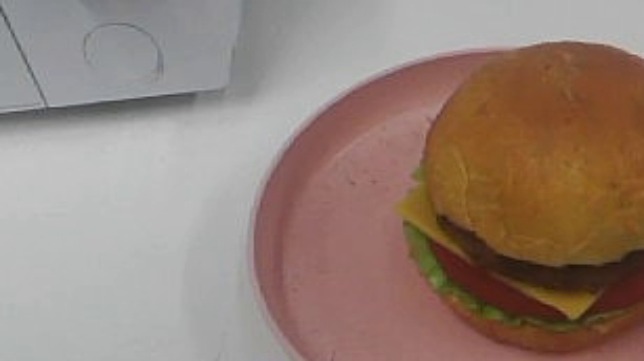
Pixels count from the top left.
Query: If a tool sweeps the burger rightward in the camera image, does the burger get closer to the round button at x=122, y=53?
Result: No.
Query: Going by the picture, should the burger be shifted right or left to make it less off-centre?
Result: Left.
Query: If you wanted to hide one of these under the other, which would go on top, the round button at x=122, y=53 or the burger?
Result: The burger.
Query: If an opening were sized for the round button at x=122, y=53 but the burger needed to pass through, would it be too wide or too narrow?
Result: Too narrow.
